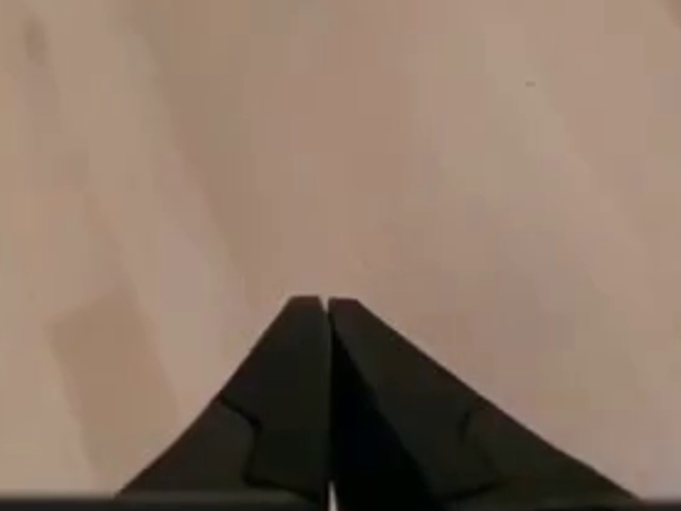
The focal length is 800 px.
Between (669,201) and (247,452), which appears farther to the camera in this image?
(669,201)

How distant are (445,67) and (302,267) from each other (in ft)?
0.312

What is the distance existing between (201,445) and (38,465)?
0.311m

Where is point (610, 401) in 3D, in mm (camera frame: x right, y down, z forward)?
(92, 50, 293)

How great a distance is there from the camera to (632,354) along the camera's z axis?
292mm

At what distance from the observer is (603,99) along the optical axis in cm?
29.7

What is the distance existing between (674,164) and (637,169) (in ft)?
0.039

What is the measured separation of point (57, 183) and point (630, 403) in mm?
246

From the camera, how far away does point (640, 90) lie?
0.294 metres

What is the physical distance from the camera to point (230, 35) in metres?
0.330

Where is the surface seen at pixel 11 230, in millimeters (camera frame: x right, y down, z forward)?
(-150, -11, 351)

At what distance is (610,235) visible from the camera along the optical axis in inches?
11.60

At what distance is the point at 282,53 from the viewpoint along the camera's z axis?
1.064 feet

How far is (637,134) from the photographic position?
29.4cm

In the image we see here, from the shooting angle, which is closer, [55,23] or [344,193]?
[344,193]

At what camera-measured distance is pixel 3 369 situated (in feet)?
1.146

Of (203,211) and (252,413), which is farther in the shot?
(203,211)

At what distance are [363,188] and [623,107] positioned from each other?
3.84 inches

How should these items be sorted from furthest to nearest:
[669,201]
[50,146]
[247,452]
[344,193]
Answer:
[50,146]
[344,193]
[669,201]
[247,452]

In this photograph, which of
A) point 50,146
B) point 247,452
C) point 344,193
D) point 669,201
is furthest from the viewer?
point 50,146

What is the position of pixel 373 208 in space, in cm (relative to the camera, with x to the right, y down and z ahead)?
(1.2, -1.9, 31.4)

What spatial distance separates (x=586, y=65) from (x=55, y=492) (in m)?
0.275

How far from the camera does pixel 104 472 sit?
1.102 feet
